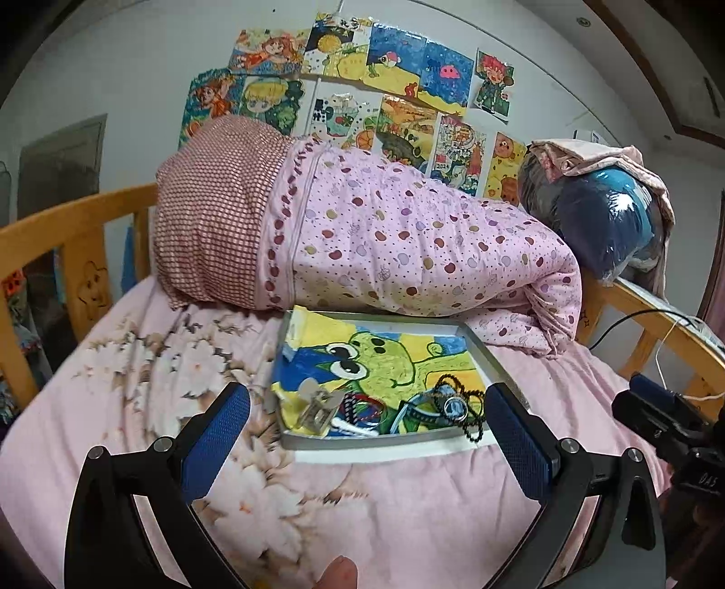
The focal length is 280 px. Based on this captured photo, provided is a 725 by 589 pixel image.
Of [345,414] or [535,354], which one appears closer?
[345,414]

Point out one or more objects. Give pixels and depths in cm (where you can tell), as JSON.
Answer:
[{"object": "white clip", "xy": [350, 427], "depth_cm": 30.6}, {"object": "rolled pink dotted quilt", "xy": [407, 253], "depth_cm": 44.1}, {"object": "shallow grey tray", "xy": [486, 353], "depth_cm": 46.4}, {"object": "wooden bed rail", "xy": [58, 236]}]

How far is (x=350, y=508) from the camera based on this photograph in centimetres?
21.5

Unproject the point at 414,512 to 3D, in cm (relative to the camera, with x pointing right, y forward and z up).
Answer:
(5.1, 21.9, -20.7)

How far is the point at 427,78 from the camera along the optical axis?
2.903 ft

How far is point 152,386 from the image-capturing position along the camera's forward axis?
0.863ft

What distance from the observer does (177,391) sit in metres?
0.282

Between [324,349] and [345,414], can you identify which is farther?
[324,349]

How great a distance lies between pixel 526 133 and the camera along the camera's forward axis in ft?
3.542

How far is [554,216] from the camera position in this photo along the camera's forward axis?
610 mm

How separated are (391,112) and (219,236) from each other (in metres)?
0.949

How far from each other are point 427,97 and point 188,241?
1116 millimetres

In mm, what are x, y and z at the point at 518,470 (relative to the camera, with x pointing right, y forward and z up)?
(52, 71, -55)

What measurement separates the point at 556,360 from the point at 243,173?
0.733 metres

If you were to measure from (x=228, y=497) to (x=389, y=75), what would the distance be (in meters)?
1.336

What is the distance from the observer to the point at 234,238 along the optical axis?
39.8 centimetres

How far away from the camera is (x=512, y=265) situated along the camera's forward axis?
445mm

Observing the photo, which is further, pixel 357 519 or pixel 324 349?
pixel 324 349
